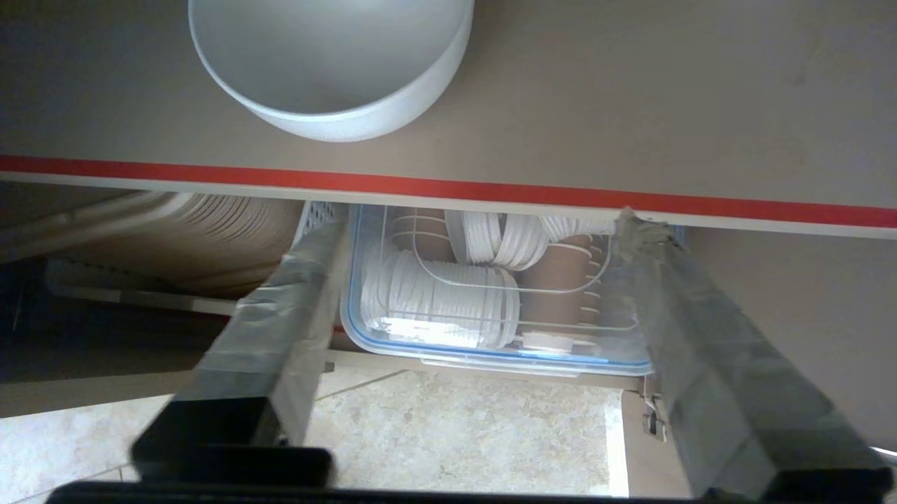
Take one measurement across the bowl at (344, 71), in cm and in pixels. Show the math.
True size ≈ 9.8 cm
Opposite edges: (207, 71), (455, 71)
Apparent size = 455 − 207 = 248 px
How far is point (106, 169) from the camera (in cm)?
24.2
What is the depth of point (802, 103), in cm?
22.3
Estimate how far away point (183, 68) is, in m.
0.250
